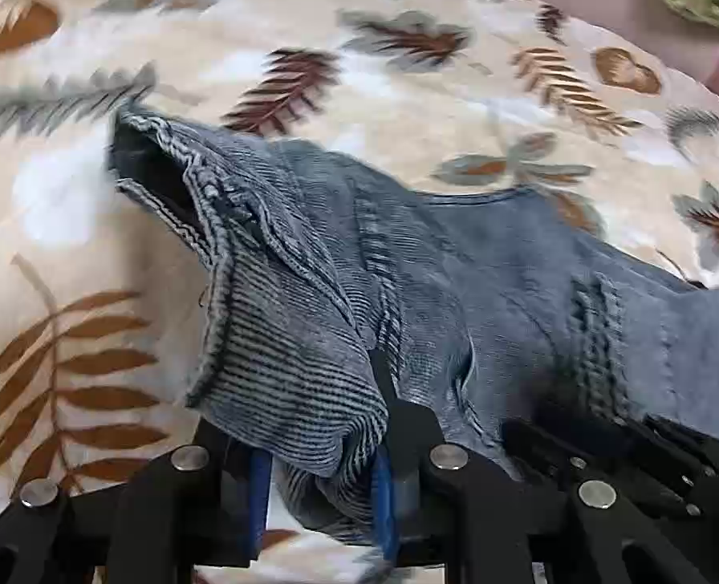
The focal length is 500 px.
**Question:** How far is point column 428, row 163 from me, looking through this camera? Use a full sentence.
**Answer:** The estimated depth of point column 428, row 163 from the camera is 35.2cm.

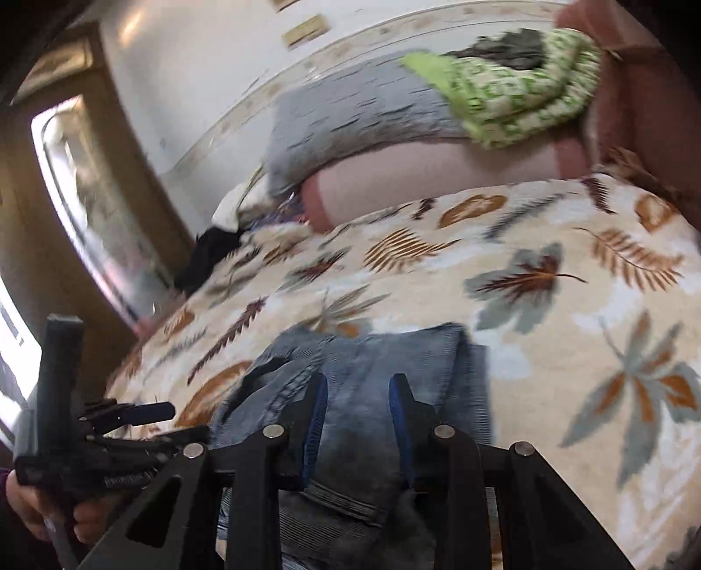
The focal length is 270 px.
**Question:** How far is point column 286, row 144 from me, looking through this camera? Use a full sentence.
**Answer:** The estimated depth of point column 286, row 144 from the camera is 64.8cm.

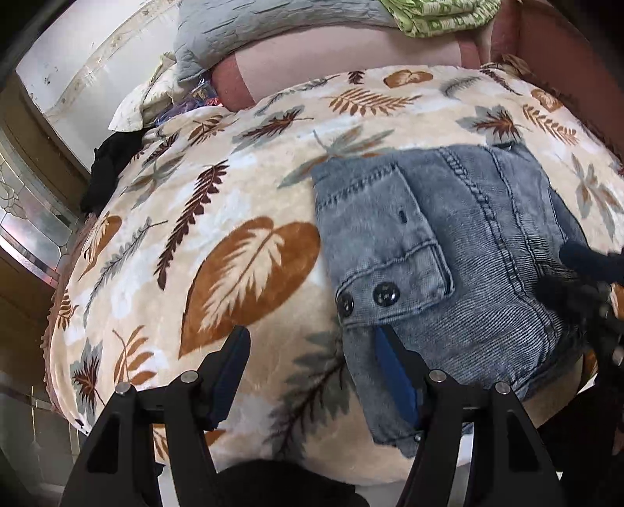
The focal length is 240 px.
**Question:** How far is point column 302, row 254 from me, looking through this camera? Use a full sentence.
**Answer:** The estimated depth of point column 302, row 254 from the camera is 20.3cm.

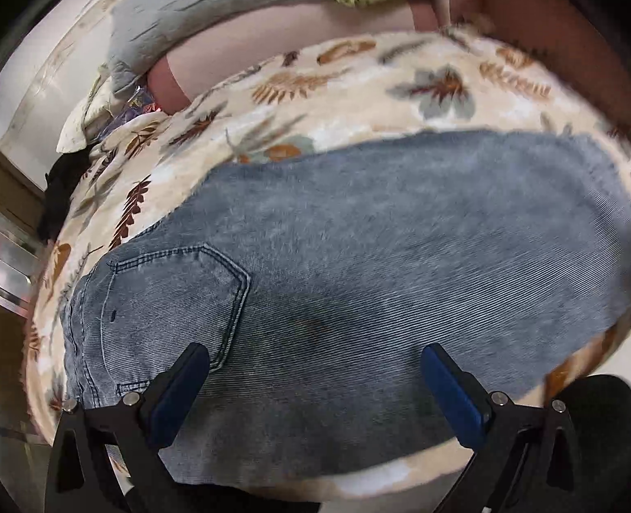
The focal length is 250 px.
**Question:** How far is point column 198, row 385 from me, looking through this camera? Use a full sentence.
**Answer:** The estimated depth of point column 198, row 385 from the camera is 8.7cm.

